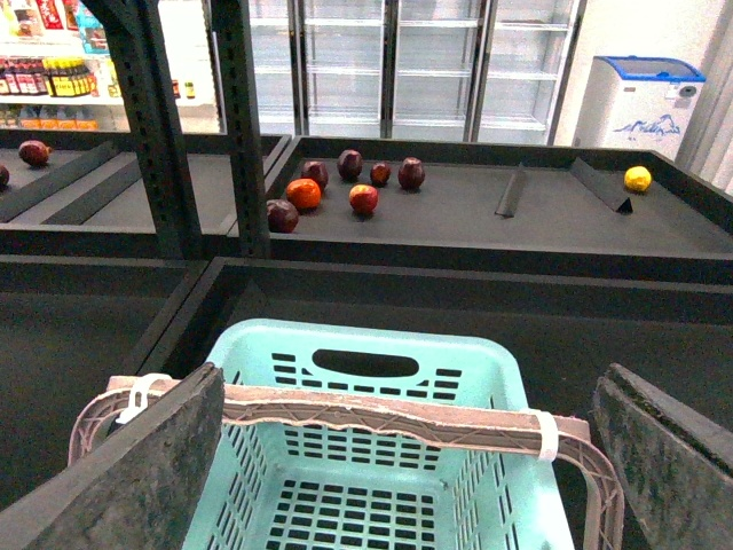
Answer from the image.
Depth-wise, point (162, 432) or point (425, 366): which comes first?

point (162, 432)

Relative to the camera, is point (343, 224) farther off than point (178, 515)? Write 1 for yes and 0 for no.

1

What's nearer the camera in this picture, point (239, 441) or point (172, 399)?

point (172, 399)

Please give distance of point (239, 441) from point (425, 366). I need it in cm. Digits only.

19.9

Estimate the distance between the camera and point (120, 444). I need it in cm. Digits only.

7.3

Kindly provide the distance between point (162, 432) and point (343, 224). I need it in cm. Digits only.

108.5

